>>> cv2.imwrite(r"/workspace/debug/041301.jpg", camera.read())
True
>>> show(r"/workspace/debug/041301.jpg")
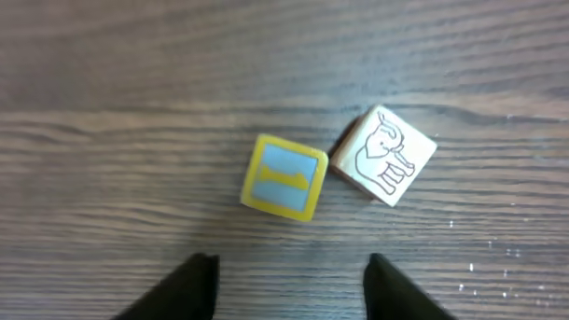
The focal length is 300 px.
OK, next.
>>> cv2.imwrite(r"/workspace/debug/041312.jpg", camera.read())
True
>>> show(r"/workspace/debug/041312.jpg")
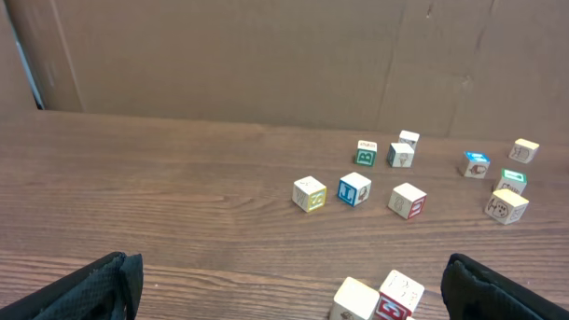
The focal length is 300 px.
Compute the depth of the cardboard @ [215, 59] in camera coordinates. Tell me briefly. Roughly 58.8 cm.
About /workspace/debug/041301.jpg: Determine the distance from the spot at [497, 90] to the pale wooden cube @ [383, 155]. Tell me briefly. roughly 7.7 cm
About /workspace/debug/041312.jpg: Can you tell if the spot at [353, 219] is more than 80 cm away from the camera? no
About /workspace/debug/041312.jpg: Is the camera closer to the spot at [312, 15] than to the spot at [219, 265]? no
